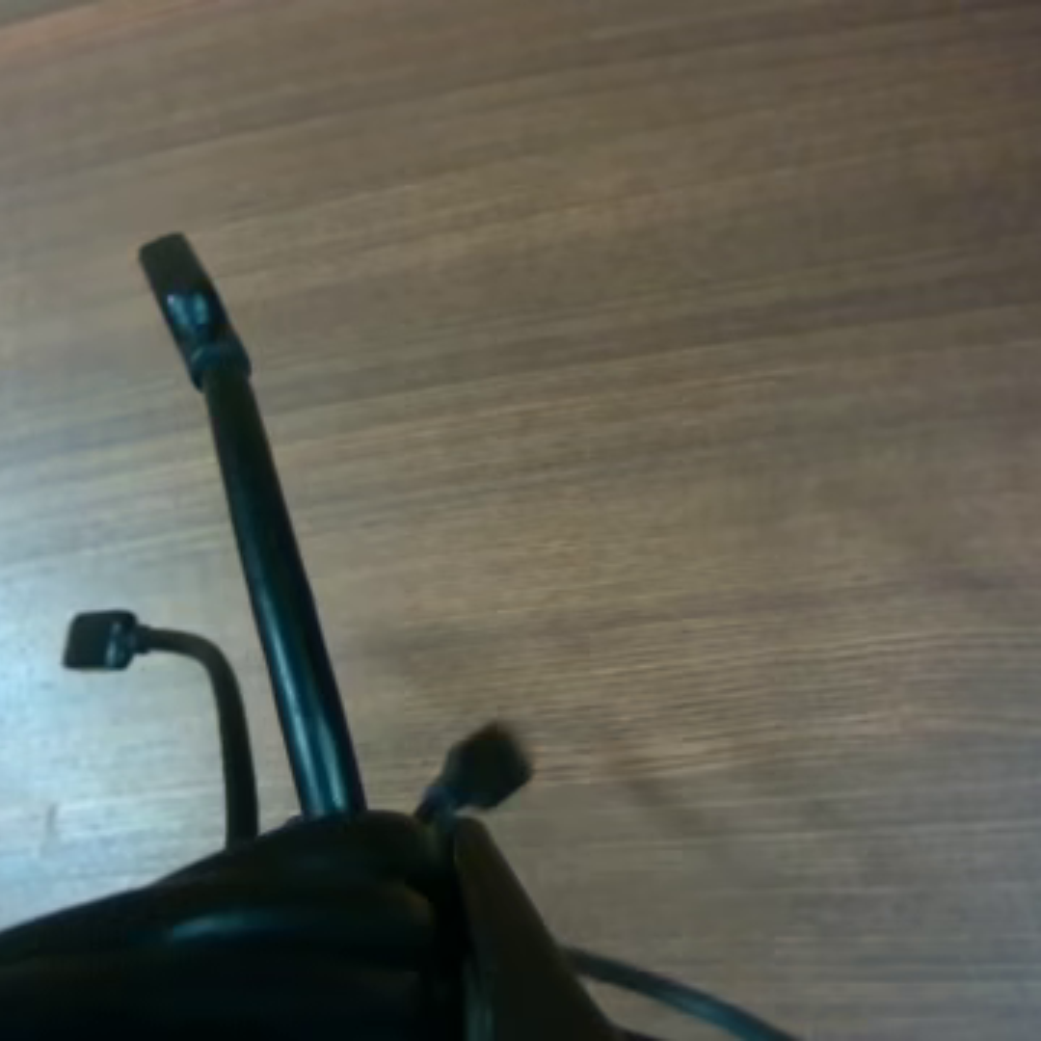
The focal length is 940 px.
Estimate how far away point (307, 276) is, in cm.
38.8
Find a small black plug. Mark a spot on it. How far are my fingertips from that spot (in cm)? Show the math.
Where the fingertips would meet: pixel (393, 863), depth ≈ 9.5 cm
Small black plug: pixel (105, 631), depth ≈ 36.4 cm
Forward = object depth − fingertip depth = 36.4 − 9.5 = 26.9 cm
Right of the fingertips ≈ -11.2 cm
Down from the fingertips ≈ 0.9 cm
Distance = √(forward² + right² + down²) = √(26.9² + (-11.2)² + 0.9²) = 29.2 cm
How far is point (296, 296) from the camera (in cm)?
38.7
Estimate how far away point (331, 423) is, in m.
0.37
